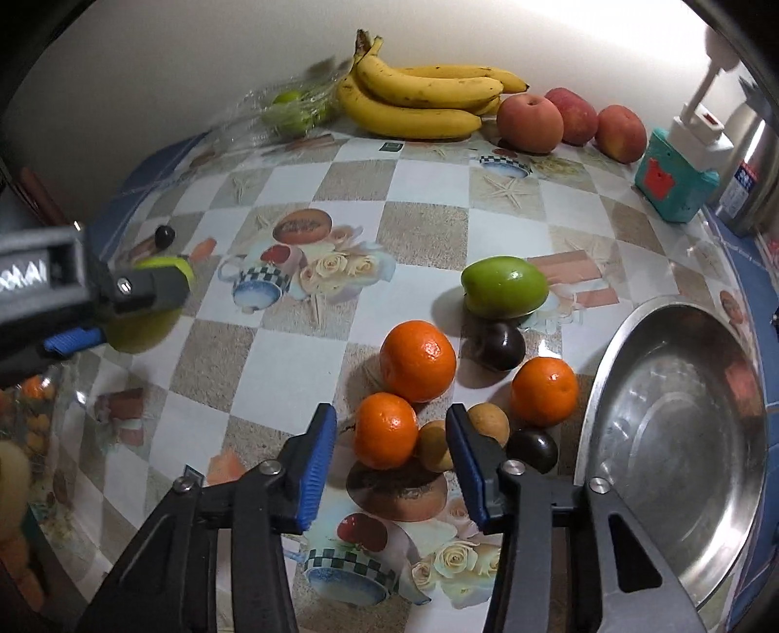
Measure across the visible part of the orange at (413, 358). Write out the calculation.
Actual size ≈ 3.8 cm
Endpoints: (384, 341), (451, 381)
Apparent size = √((451 − 384)² + (381 − 341)²) = 78 px
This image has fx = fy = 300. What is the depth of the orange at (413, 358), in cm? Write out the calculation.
Depth = focal length × actual size ÷ apparent size = 300 × 3.8 ÷ 78 = 14.6 cm
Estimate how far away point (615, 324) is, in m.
0.164
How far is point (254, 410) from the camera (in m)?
0.168
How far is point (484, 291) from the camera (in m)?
0.154
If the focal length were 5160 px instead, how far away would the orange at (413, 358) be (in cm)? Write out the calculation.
Depth = focal length × actual size ÷ apparent size = 5160 × 3.8 ÷ 78 = 251.4 cm
